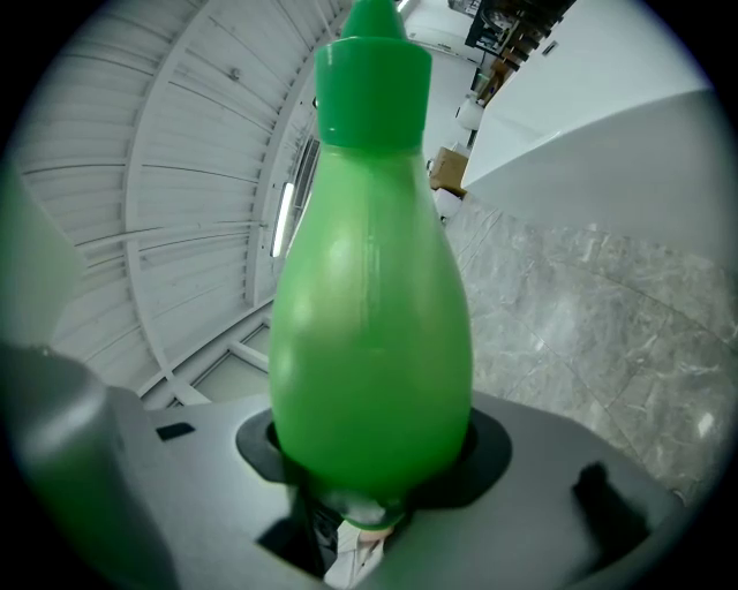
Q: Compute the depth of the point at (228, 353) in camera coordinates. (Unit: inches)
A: approx. 86.2 in
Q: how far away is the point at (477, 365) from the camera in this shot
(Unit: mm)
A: approx. 1127 mm
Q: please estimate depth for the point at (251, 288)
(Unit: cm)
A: approx. 264.8 cm
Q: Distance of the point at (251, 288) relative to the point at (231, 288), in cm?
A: approx. 35.0 cm
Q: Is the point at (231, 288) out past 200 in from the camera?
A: no
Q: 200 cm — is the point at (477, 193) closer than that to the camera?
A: yes
